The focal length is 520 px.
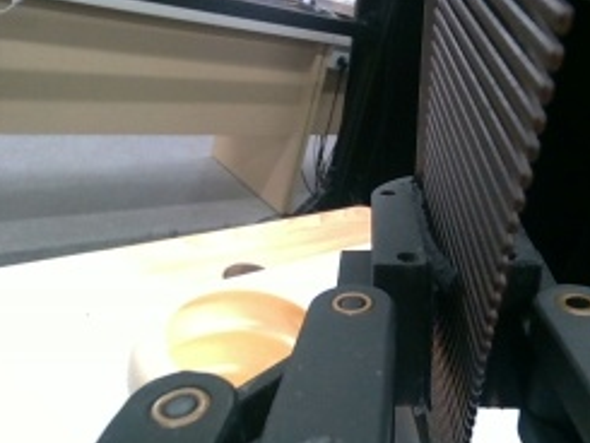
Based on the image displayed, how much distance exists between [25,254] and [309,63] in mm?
1048

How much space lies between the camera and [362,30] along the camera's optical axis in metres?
1.442

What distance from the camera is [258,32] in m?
1.664

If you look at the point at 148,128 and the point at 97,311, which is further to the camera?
the point at 148,128

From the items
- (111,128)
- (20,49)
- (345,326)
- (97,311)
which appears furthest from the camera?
(111,128)

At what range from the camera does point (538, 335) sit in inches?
2.78

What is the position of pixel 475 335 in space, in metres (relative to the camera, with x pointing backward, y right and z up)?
(-0.073, 0.026, -0.017)

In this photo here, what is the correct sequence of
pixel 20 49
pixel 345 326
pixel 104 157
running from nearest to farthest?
pixel 345 326 → pixel 20 49 → pixel 104 157

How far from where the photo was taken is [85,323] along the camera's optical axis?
15.19 inches

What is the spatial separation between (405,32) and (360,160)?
1.275ft

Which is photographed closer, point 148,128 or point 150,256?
point 150,256

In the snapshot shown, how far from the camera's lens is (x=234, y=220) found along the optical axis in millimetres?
1981

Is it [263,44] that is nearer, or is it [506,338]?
[506,338]

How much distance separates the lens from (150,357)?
0.233 metres

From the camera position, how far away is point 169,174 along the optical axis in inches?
87.01

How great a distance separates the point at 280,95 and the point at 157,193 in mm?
604

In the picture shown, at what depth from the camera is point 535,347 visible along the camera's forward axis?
72mm

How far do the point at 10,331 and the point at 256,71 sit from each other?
1.479 m

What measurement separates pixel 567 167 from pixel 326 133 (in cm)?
100.2

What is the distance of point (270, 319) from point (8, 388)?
0.528 feet

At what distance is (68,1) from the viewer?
1.373 metres

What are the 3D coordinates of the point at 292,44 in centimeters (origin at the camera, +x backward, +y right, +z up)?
(-175.6, -0.2, 58.9)

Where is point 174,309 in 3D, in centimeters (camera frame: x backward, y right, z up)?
(-25.7, -5.5, -4.1)
